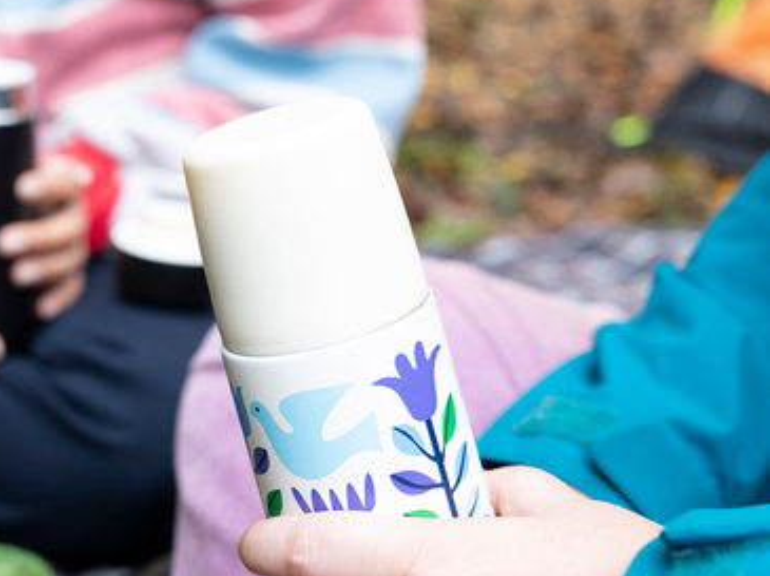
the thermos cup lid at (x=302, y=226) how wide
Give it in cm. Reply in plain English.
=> I'd say 7.4 centimetres.
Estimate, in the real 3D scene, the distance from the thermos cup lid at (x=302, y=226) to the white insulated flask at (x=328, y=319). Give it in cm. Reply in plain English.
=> Looks like 3.0 centimetres.
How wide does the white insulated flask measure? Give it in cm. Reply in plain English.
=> Close to 6.5 centimetres.
